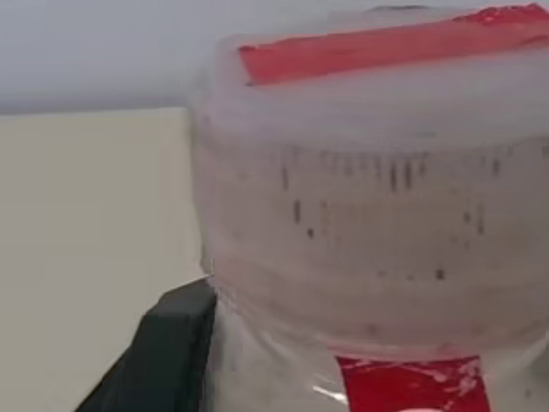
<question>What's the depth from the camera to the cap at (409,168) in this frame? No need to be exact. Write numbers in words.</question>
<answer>Six centimetres</answer>
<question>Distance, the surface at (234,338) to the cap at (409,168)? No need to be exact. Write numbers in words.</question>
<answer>Three centimetres</answer>
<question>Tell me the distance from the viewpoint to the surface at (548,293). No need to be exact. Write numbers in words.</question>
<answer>Six centimetres</answer>
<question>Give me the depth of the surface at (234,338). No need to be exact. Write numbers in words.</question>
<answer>Seven centimetres</answer>
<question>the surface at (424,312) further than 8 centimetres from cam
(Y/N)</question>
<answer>N</answer>
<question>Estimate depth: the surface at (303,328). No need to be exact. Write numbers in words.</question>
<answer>Six centimetres</answer>
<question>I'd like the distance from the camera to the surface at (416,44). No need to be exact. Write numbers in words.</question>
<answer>Six centimetres</answer>
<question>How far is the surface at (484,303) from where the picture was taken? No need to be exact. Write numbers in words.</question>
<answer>Six centimetres</answer>
